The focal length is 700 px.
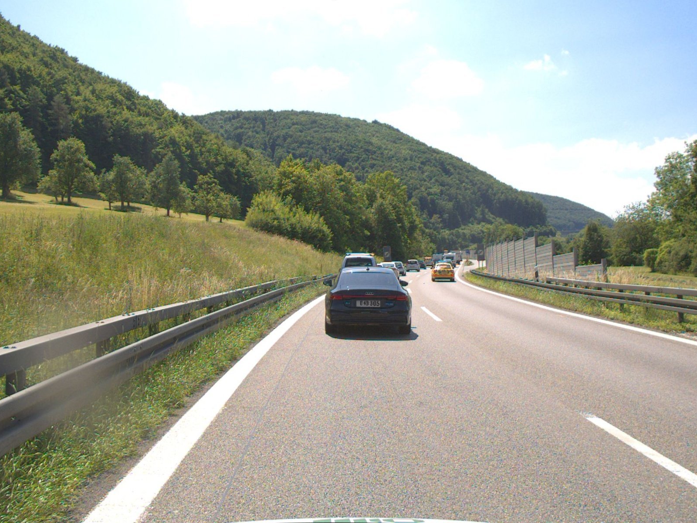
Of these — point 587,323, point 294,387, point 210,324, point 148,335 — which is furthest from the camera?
point 587,323

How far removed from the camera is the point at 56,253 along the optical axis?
19.4m

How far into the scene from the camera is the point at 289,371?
1000 cm

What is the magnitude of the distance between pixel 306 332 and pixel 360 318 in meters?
1.81

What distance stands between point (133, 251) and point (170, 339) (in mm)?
18012

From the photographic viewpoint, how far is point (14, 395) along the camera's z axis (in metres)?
4.47

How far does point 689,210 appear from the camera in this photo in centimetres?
7315

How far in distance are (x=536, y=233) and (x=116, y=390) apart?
3780 cm

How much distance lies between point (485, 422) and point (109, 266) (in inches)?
634

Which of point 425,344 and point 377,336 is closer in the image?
point 425,344

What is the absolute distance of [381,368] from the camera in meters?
10.4

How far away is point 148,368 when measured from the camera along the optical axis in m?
6.40

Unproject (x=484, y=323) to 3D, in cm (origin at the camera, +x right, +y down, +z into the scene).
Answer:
(350, 153, 1825)

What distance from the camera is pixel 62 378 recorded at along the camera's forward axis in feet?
19.8

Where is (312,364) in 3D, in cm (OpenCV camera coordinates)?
(-55, 150, 1076)

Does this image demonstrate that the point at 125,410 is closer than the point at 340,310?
Yes

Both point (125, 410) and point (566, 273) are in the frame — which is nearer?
point (125, 410)

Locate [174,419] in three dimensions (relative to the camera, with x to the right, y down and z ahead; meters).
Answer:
(-1.71, 1.48, 6.87)

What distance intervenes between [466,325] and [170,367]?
35.1 feet

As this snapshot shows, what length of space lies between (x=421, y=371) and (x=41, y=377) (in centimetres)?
553

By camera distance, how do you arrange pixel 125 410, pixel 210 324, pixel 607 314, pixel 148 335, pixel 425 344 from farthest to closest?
pixel 607 314
pixel 425 344
pixel 210 324
pixel 148 335
pixel 125 410

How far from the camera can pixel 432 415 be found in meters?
7.23

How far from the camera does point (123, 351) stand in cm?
741
